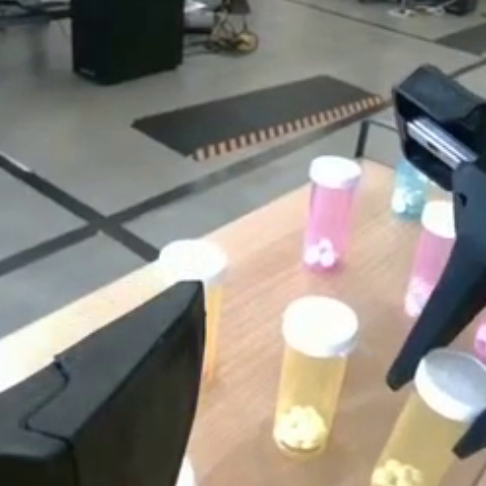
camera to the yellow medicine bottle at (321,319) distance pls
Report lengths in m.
0.228 m.
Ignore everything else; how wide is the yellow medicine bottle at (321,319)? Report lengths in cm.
2.2 cm.
